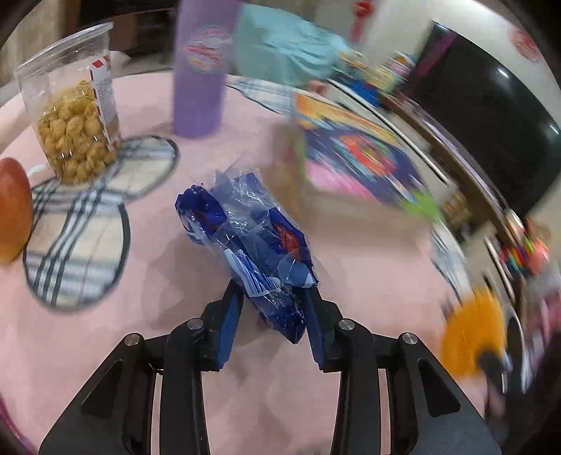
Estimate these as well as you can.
(1) What is the distance between the camera and the pink tablecloth near <175, 280>? Measure in mm. A rough figure will do. Digits only.
Solution: 130
(2) Could you estimate how far the blue plastic wrapper near <245, 238> is from the camera? Measure in mm. A rough figure will do. Digits only.
Solution: 94
(3) Is pixel <334, 393> more in the foreground than pixel <116, 174>?
Solution: Yes.
(4) Which is closer: pixel <141, 84>, pixel <139, 119>?
Solution: pixel <139, 119>
(5) Pixel <137, 255> nearer to the lens than pixel <348, 180>?
Solution: Yes.
